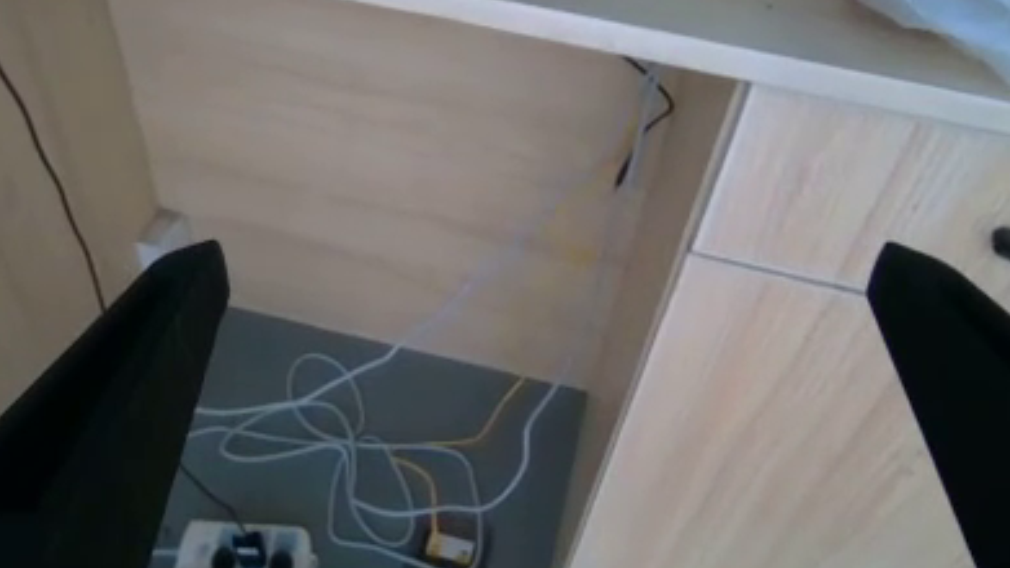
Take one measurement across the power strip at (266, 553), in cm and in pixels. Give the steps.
Actual size ≈ 19.1 cm
Endpoints: (178, 548), (317, 557)
Size in pixels = √((317 - 178)² + (557 - 548)²) = 139 px
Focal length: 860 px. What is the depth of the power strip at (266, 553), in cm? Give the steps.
Distance from the camera = focal length · actual size / size in pixels = 860 · 19.1 / 139 = 118.2 cm
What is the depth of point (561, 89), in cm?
102.1
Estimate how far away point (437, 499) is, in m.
1.285
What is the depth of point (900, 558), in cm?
75.7
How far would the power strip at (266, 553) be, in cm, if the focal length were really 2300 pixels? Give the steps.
Distance from the camera = focal length · actual size / size in pixels = 2300 · 19.1 / 139 = 316.0 cm
